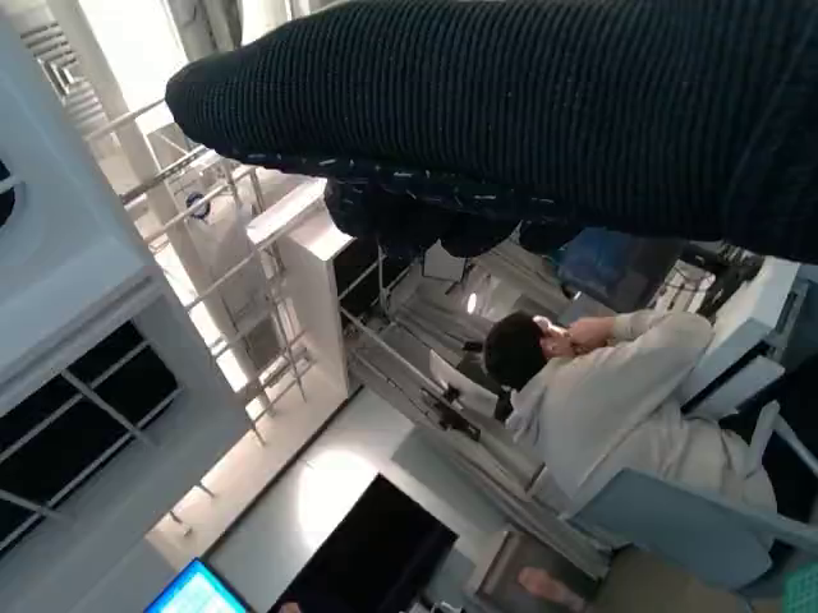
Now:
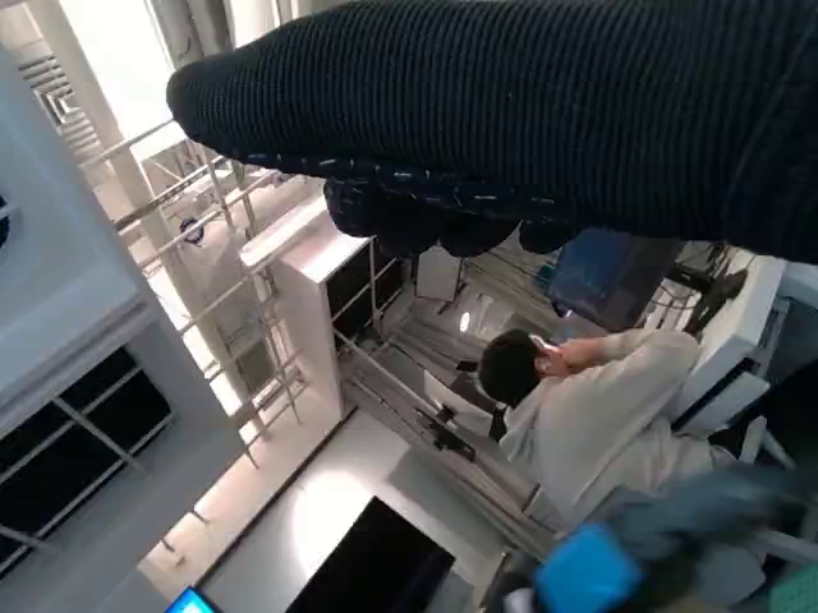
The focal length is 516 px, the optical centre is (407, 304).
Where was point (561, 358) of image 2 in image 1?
[568, 339]
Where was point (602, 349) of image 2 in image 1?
[612, 329]
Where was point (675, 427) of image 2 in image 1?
[685, 410]
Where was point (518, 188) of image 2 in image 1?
on the gripper
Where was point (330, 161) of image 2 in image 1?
on the gripper
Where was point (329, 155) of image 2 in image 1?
on the gripper
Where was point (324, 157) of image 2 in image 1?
on the gripper
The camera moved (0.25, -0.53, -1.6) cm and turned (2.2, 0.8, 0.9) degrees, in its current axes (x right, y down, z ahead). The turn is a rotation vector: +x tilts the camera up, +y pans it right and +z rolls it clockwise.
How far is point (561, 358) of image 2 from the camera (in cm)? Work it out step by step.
Same point in image 1: (568, 339)
Lens distortion: small
Without the rotation = (568, 339) rotated by (-2.2, -0.8, -0.9) degrees = (561, 356)
Parallax in y = 356 - 358 = -2 px, too small to triangulate
Depth by eye: about 137.5 cm
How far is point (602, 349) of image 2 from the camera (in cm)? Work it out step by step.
Same point in image 1: (612, 329)
Lens distortion: small
Without the rotation = (612, 329) rotated by (-2.2, -0.8, -0.9) degrees = (605, 346)
Parallax in x = 605 - 602 = 3 px, too small to triangulate
Depth by eye: about 134.8 cm
